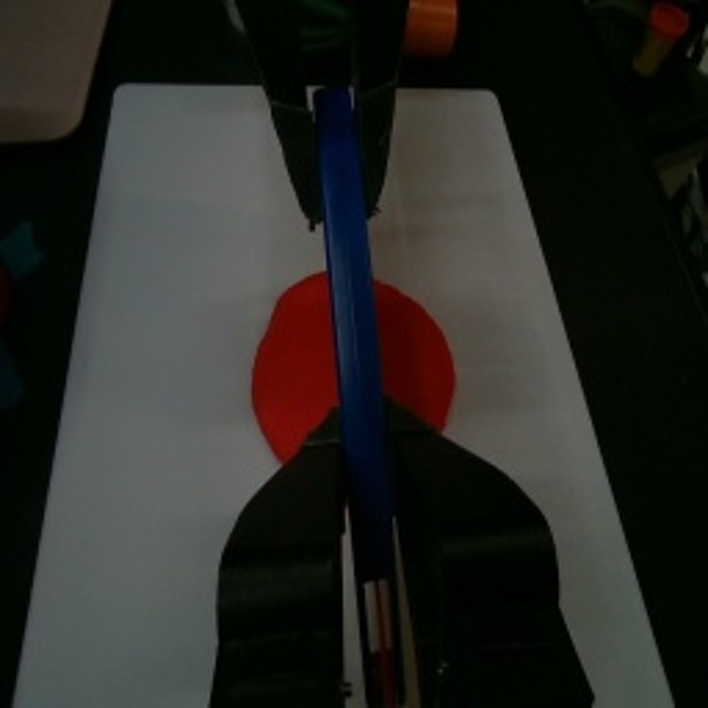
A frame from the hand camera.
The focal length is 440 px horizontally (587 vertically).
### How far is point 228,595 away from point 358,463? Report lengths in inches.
I'd say 1.8 in.

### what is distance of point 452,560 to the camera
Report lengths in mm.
The camera is 72 mm from point 452,560.

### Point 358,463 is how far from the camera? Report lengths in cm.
I'd say 11.1 cm.

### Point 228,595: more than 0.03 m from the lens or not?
Yep

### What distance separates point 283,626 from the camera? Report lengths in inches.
Around 2.8 in.

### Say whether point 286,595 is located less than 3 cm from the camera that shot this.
Nope

